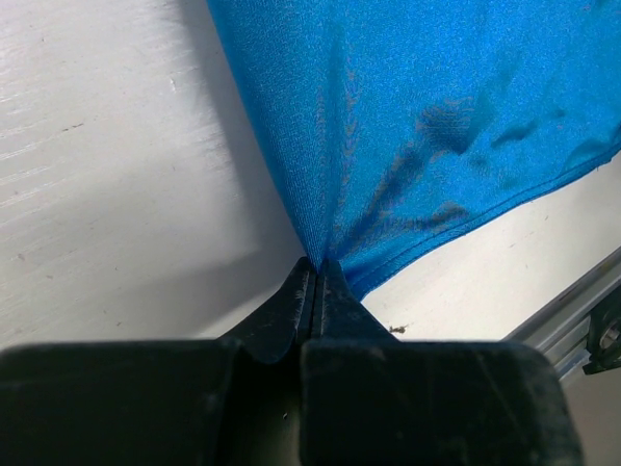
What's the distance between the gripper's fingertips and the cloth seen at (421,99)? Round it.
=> 7 cm
